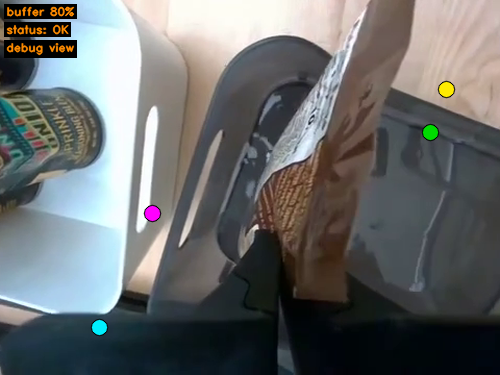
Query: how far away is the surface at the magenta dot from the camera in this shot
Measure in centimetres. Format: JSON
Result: {"answer_cm": 17.5}
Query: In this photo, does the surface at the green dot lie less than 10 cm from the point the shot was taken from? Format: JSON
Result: {"answer": false}
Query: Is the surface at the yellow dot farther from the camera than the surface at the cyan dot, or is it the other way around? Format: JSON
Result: {"answer": "surface at the yellow dot"}
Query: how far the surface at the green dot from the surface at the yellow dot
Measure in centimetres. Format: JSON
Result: {"answer_cm": 2.3}
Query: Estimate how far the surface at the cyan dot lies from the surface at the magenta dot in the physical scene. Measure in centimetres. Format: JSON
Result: {"answer_cm": 14.5}
